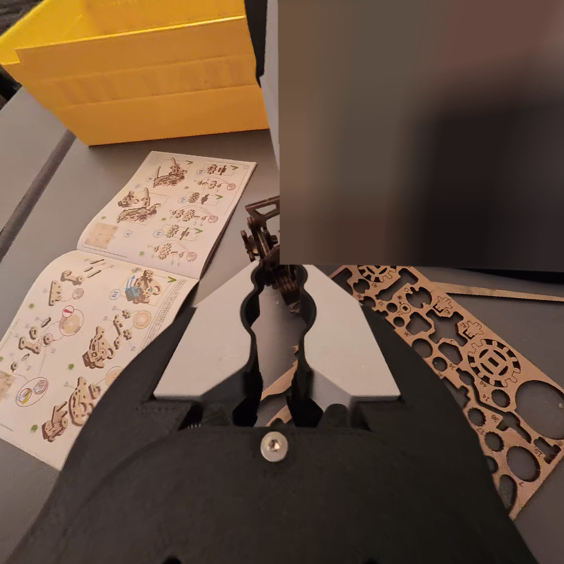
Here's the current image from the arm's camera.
Could you work out the distance between the punched-out wooden parts sheet at (x=457, y=351) and the model at (x=262, y=238), in mm? Digits only.
155
How far from the camera would you say the open instruction booklet at (x=137, y=259) is, in mm? Digits only.
224
Does the model at (x=262, y=238) appear closer to the camera than the yellow bin at (x=137, y=76) in this picture? Yes or no?
yes
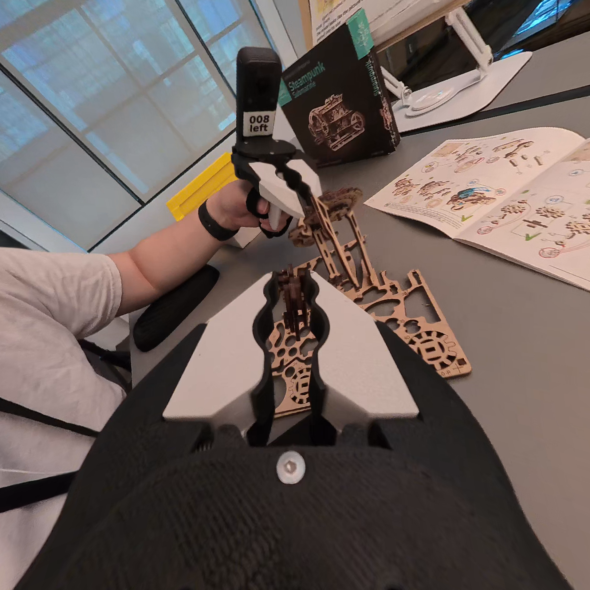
Could you work out the distance between the open instruction booklet at (x=510, y=204) and the punched-out wooden parts sheet at (x=424, y=344), in mm? Digits only.
151
How far from the camera would you say the dark model box at (x=338, y=105) is, in mm? Digits only.
388
Does the punched-out wooden parts sheet at (x=424, y=344) appear closer to the camera than the open instruction booklet at (x=510, y=204) in this picture? Yes or no?
yes
